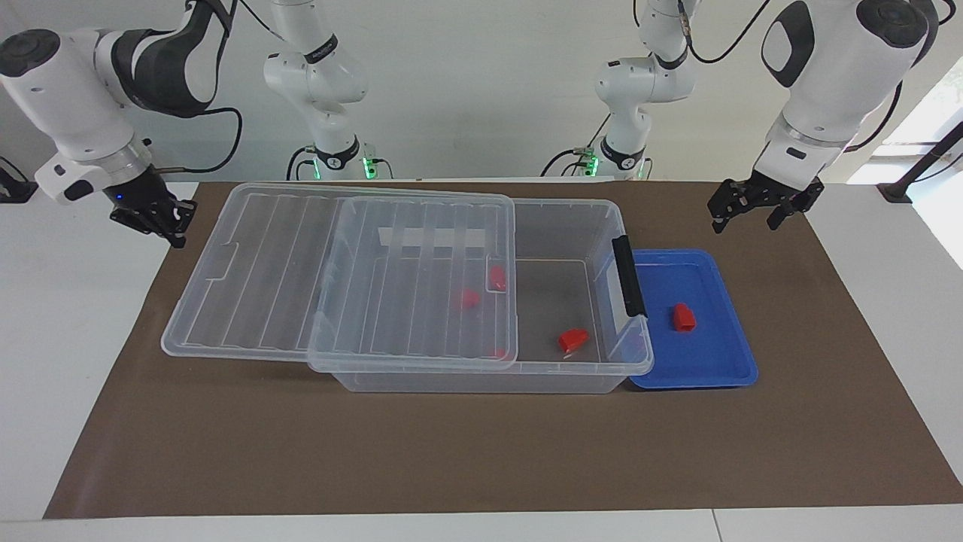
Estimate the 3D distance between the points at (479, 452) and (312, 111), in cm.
90.2
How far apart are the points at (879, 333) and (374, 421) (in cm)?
109.2
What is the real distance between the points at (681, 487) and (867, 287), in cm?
70.4
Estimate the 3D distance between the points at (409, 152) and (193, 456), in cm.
141.2
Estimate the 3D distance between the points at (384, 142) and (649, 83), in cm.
112.8
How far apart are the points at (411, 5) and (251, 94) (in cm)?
68.4
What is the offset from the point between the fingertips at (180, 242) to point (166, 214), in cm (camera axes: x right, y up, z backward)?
2.8, 3.9, 7.5
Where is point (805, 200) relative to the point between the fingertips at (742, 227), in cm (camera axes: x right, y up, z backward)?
5.8, 3.5, 6.2
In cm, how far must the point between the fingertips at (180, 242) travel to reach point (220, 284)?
9.7
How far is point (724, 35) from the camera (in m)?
1.587
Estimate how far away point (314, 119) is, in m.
1.176
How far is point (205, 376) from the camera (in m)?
0.918
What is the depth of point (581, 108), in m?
1.810
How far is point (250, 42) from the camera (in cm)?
154.3
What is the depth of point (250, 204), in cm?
93.5
